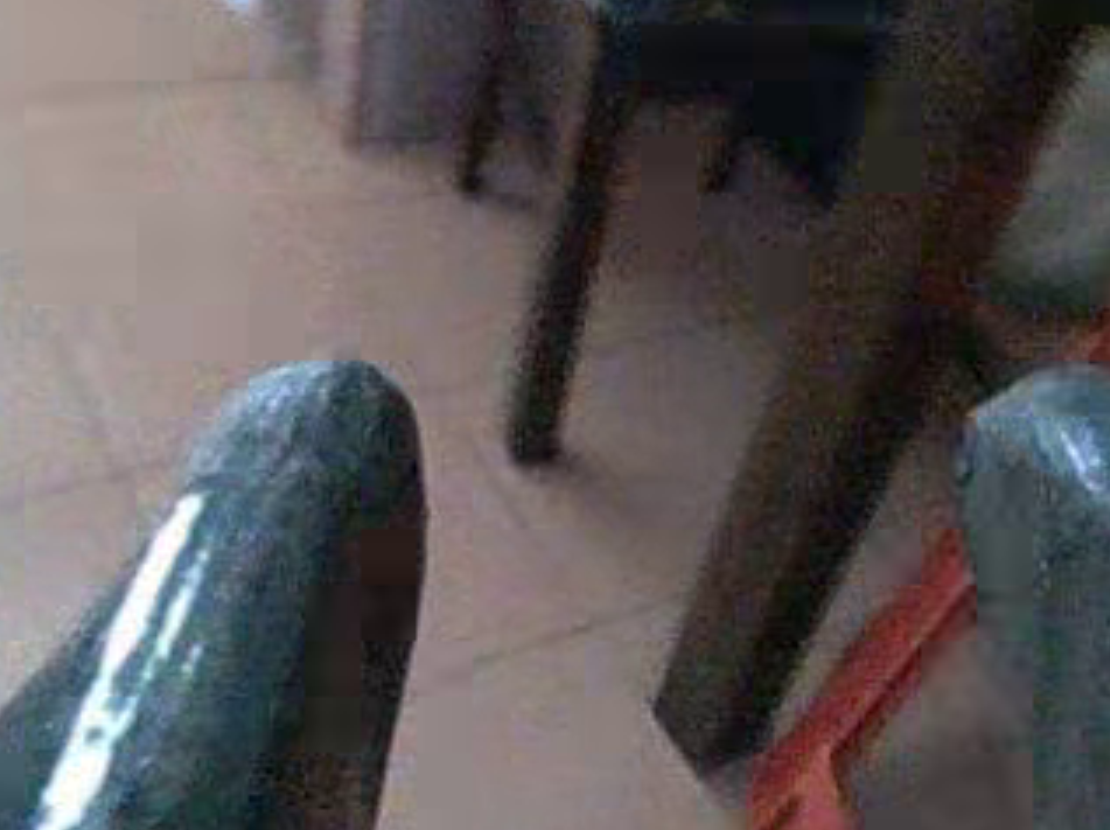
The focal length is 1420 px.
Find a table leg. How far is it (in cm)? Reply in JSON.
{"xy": [992, 26], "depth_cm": 59.4}
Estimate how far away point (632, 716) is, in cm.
94.8
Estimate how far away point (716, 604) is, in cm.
88.3
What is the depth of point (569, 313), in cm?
103.5
